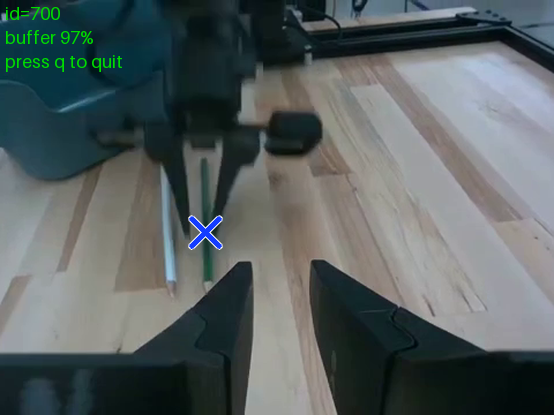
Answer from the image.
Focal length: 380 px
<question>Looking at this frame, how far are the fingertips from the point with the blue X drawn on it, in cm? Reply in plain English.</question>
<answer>22.3 centimetres from the fingertips.</answer>
